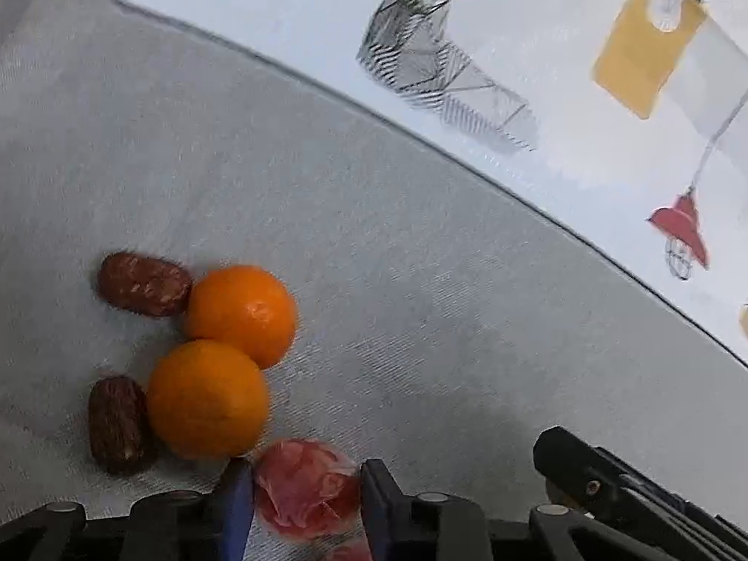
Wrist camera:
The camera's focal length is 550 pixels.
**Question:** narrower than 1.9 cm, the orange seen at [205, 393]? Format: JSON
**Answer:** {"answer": false}

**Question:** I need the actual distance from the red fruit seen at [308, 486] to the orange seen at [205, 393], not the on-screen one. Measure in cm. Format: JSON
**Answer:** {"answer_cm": 4.4}

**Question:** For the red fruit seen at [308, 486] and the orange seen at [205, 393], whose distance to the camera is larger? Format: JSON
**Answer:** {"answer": "orange"}

